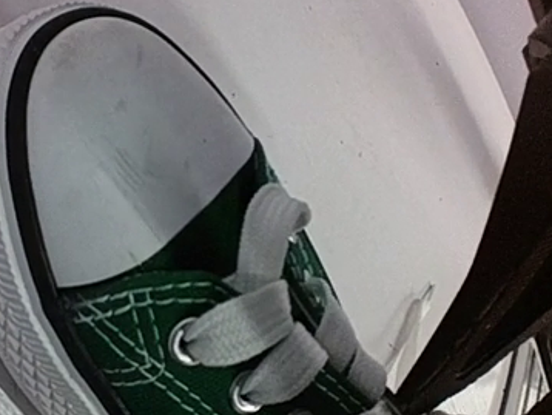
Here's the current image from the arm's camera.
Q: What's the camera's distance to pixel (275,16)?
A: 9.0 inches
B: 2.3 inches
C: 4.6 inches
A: A
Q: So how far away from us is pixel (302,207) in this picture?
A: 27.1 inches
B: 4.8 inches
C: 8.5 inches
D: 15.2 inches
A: B
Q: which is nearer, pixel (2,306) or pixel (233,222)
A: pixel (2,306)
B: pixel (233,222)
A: A
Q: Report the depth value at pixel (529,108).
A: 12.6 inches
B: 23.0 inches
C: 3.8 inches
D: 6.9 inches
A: C
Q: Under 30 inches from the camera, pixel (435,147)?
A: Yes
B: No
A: A
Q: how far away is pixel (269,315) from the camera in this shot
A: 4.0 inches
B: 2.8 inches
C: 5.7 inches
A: A
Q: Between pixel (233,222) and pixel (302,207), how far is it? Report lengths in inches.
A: 0.7 inches
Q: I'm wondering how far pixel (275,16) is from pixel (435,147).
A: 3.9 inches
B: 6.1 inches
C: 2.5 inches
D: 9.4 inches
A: B
